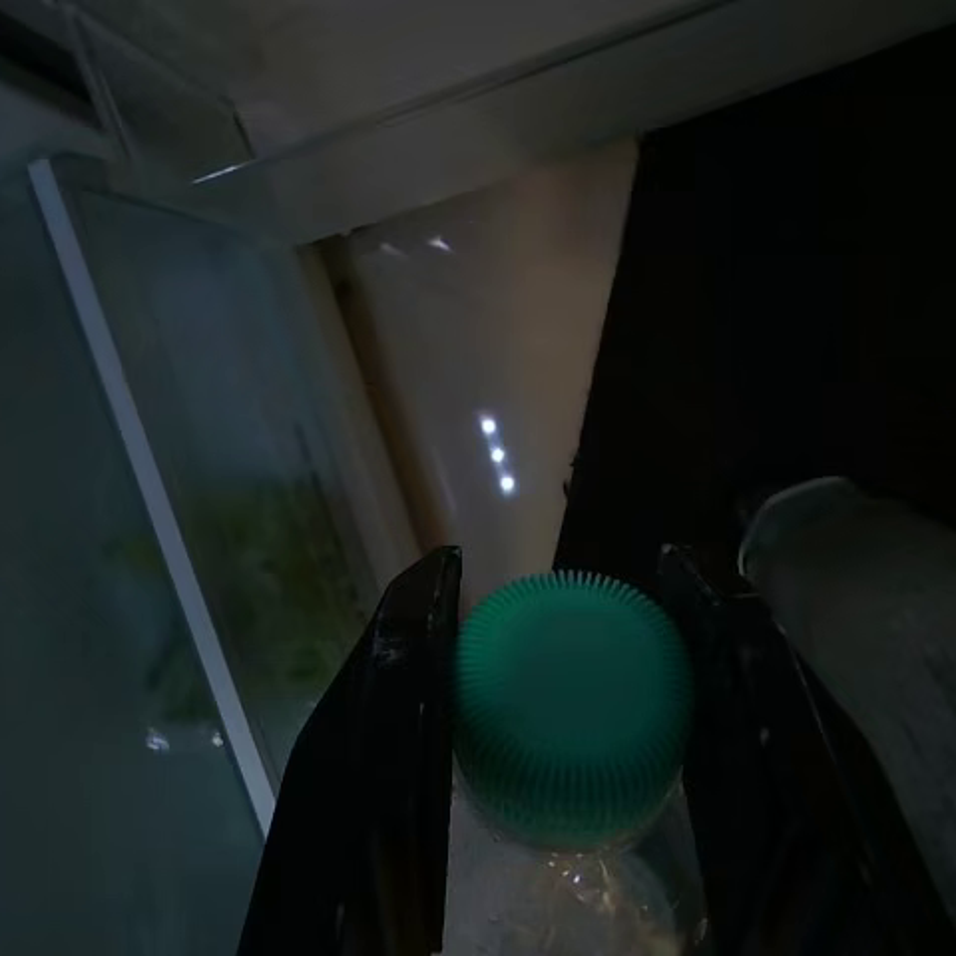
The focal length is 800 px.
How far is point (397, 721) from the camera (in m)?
0.075
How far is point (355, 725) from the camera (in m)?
0.075
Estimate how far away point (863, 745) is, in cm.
7.2
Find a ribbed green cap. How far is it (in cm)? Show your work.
Position in the image: (572, 666)
Edges: (573, 572), (573, 849)
Size in the image = 849 - 572 = 277 px
Actual size: about 3.1 cm
Distance from the camera = focal length * actual size / size in the image = 800 * 3.1 / 277 = 9.0 cm
